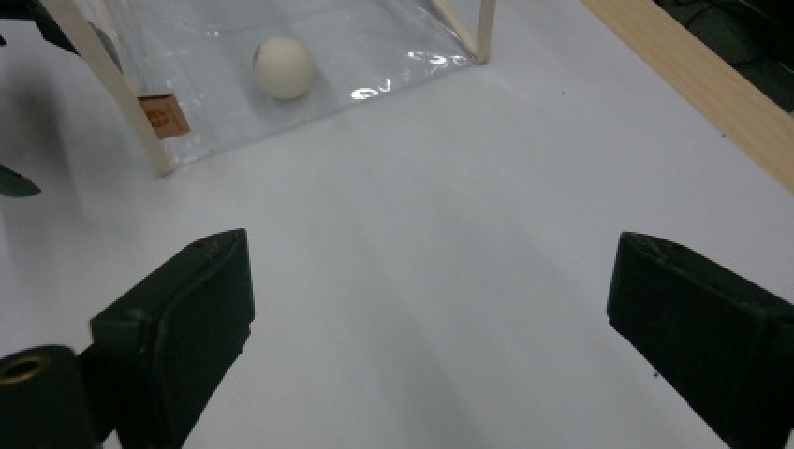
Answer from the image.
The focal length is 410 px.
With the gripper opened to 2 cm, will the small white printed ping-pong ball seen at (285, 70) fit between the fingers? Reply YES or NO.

NO

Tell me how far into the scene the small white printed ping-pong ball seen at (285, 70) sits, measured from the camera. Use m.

0.26 m or so.

